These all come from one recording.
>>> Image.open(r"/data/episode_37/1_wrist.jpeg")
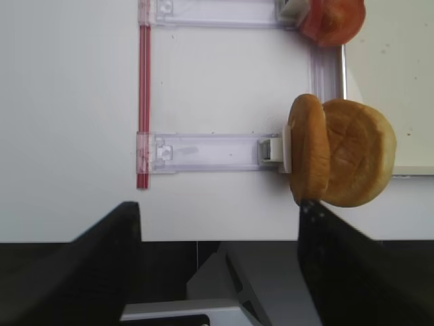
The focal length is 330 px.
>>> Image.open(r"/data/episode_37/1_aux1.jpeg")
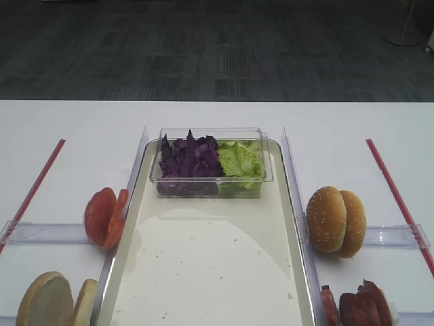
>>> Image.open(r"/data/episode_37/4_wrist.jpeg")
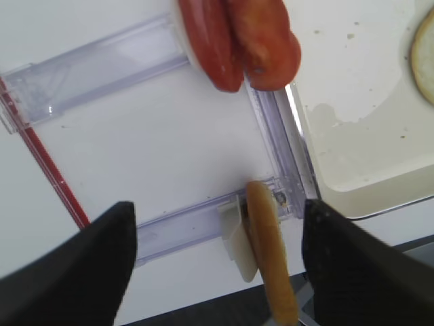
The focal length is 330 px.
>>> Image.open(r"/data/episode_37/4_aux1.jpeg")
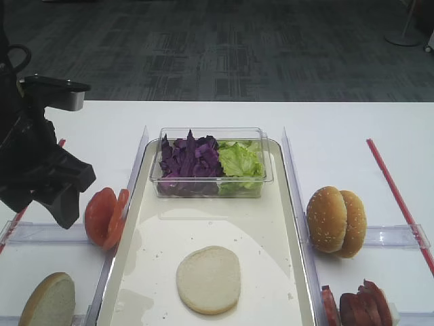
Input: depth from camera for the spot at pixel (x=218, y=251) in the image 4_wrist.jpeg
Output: 287 mm
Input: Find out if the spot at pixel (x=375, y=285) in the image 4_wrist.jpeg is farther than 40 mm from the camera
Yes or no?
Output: yes
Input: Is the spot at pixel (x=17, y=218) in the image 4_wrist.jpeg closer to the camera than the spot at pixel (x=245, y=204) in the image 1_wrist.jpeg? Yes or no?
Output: yes
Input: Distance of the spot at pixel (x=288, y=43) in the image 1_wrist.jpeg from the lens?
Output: 329 mm
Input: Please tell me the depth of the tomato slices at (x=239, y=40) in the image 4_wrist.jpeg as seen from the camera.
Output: 184 mm
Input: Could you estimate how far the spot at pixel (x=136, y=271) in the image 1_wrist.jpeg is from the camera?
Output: 116 mm
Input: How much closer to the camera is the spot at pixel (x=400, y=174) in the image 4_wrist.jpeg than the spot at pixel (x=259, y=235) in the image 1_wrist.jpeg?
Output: 53 mm
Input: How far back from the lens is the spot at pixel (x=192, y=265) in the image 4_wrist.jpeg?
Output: 292 mm
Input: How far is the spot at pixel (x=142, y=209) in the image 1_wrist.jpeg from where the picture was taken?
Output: 306 mm
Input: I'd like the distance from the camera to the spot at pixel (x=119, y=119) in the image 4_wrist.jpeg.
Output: 240 mm
